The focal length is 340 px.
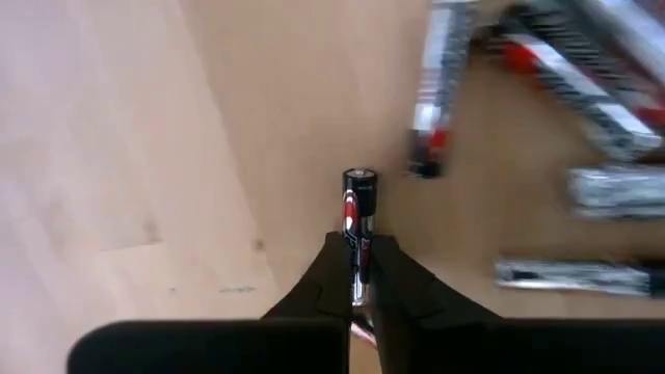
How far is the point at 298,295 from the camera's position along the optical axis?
65mm

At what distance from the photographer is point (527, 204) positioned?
0.287ft

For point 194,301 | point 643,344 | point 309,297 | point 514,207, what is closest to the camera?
point 643,344

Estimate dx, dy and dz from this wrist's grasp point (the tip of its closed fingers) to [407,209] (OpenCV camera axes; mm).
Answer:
(11, -13, -11)

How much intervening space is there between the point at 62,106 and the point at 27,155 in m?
0.04

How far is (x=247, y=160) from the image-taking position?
0.11 metres

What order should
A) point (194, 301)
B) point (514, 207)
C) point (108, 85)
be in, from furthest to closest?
point (194, 301) → point (108, 85) → point (514, 207)

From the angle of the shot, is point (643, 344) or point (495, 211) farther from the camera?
point (495, 211)

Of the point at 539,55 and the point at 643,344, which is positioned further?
the point at 539,55

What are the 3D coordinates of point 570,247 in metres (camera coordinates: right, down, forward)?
(0.062, 0.015, 0.087)

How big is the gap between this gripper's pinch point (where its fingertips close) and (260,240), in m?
0.04

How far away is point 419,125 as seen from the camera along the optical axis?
88 millimetres

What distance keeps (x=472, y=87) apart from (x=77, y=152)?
149mm

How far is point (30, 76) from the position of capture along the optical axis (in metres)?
0.13

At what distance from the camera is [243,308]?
133mm

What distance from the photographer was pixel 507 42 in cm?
7.6

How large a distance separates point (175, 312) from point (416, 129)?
0.425ft

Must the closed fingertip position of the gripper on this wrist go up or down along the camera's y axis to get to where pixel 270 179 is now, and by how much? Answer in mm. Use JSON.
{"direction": "up", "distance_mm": 23}

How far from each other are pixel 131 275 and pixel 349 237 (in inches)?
4.34

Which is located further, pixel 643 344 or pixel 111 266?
pixel 111 266

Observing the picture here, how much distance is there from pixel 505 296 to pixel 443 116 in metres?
0.06

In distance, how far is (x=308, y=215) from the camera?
110mm

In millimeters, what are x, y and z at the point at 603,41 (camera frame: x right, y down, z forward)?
(56, -31, 70)

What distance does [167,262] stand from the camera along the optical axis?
0.456 feet

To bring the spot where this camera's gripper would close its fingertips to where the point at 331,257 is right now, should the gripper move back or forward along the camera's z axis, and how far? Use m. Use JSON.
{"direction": "back", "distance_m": 0.024}

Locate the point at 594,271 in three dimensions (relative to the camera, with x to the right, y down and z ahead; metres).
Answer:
(0.066, 0.021, 0.085)

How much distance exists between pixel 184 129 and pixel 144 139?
0.75 inches
